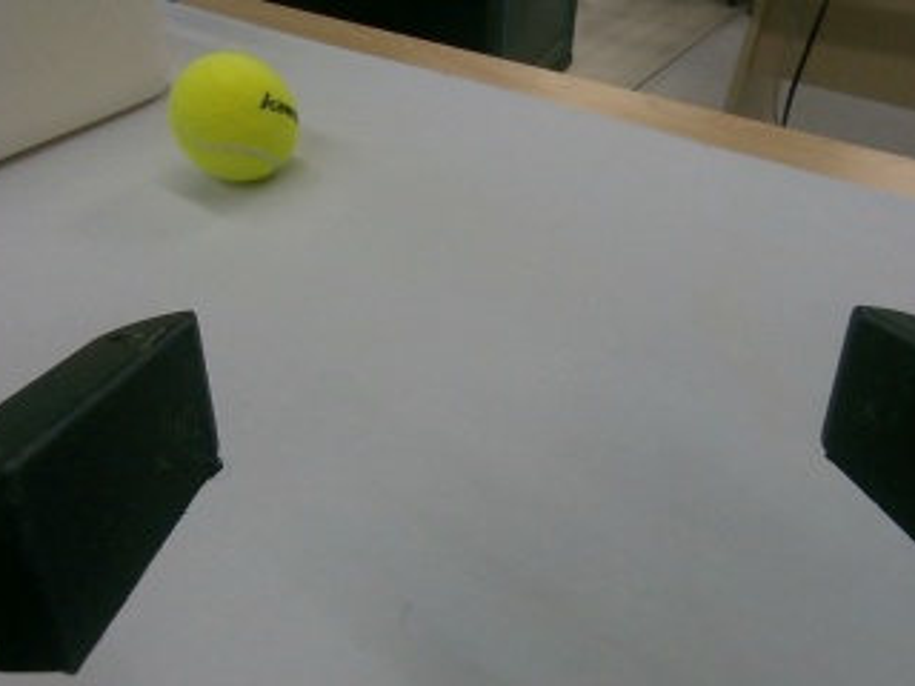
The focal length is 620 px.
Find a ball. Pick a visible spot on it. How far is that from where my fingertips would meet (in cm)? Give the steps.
Where the fingertips would meet: at (522, 378), depth ≈ 11.2 cm
Ball: at (235, 115), depth ≈ 31.4 cm
Forward = object depth − fingertip depth = 31.4 − 11.2 = 20.2 cm
Right of the fingertips ≈ -12.9 cm
Down from the fingertips ≈ -12.1 cm
Straight-line distance = √(forward² + right² + down²) = √(20.2² + (-12.9)² + (-12.1)²) = 26.8 cm
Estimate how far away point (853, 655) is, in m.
0.168
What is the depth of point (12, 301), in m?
0.279
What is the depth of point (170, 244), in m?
0.312
